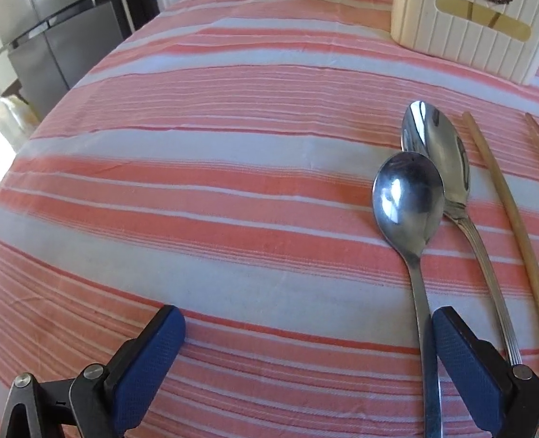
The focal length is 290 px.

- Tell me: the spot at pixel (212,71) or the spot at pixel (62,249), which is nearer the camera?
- the spot at pixel (62,249)
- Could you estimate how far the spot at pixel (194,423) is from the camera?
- about 8.9 centimeters
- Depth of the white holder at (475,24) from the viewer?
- about 16.5 centimeters
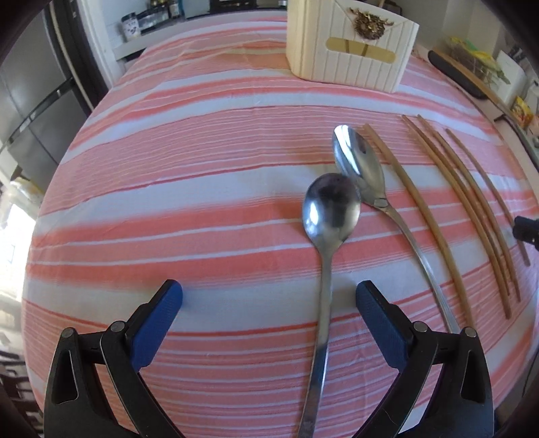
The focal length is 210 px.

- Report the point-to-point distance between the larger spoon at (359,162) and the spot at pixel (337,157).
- about 1.5 centimeters
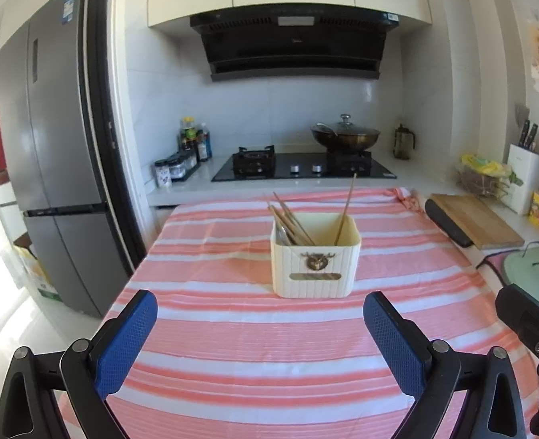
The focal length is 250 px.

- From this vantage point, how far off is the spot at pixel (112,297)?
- about 109.2 centimeters
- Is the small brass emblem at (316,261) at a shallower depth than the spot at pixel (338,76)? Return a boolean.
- true
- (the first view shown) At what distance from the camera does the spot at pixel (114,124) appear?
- about 19.5 centimeters
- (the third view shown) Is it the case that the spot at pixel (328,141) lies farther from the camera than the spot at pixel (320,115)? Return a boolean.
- false
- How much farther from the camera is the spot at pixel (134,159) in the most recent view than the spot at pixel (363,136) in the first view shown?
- 62.5 centimeters
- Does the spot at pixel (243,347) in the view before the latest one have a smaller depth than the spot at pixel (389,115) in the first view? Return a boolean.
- true
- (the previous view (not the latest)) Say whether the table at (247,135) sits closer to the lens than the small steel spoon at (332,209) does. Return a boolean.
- false
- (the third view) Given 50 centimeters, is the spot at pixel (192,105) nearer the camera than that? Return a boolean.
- false
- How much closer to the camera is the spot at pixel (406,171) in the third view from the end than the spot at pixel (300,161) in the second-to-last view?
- 3.7 centimeters
